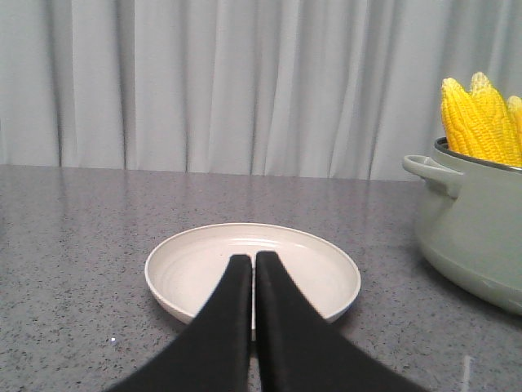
- sideways alignment to the pot: Right: 7.8 inches
- the corn cob @ (470,135) lateral side: Right
- the white plate side-to-side offset: Left: 2.5 inches
- measured depth of the pot: 14.4 inches
